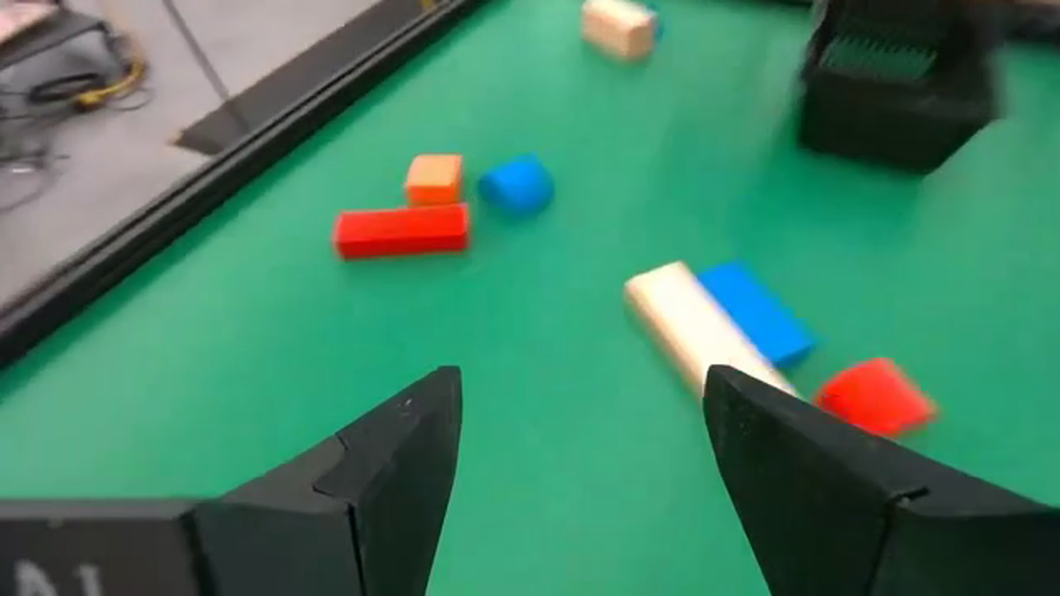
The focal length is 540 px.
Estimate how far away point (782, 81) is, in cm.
41.7
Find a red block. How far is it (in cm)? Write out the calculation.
Position in the image: (403, 230)
Endpoints: (334, 236), (470, 226)
Size in pixels = √((470 - 334)² + (236 - 226)²) = 136 px
Actual size ≈ 7.7 cm
Distance = focal length · actual size / size in pixels = 540 · 7.7 / 136 = 30.6 cm
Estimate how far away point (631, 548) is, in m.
0.207
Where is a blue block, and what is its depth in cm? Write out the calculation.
Position in the image: (774, 331)
Endpoints: (711, 268), (800, 357)
Size in pixels = √((800 - 711)² + (357 - 268)²) = 126 px
Actual size ≈ 6.1 cm
Distance = focal length · actual size / size in pixels = 540 · 6.1 / 126 = 26.1 cm
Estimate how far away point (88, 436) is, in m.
0.244
